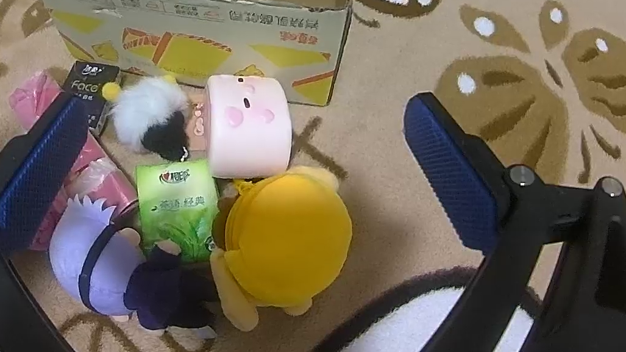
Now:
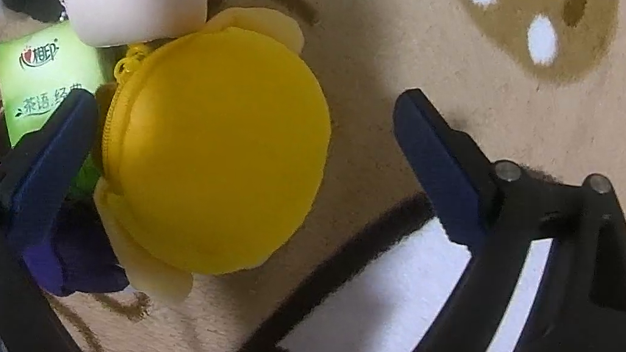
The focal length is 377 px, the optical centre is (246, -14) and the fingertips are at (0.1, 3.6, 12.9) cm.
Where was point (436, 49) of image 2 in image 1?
[422, 195]
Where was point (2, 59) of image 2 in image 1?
[143, 175]
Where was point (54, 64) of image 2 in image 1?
[185, 184]
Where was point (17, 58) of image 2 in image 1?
[157, 176]
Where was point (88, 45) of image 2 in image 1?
[211, 175]
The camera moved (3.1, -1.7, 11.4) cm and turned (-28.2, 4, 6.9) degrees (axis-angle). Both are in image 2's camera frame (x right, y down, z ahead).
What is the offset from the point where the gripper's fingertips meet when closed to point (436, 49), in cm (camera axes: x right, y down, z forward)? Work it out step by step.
Match in image 1: (422, 195)
Lens distortion: too large to triangulate
Depth by eye ≈ 16.0 cm
Right of the camera ≈ 9.0 cm
Down from the camera ≈ 2.9 cm
From the fingertips = (right, down, depth) − fingertips = (9.0, 2.9, 16.0) − (0.1, 3.6, 12.9) = (8.9, -0.7, 3.1) cm
Between the fingers? no
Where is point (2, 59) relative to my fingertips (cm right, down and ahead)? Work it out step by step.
Match in image 1: (143, 175)
Lens distortion: too large to triangulate
Depth by eye ≈ 13.9 cm
Right of the camera ≈ -10.8 cm
Down from the camera ≈ 3.2 cm
From the fingertips = (right, down, depth) − fingertips = (-10.8, 3.2, 13.9) − (0.1, 3.6, 12.9) = (-10.9, -0.4, 1.0) cm
Between the fingers? no
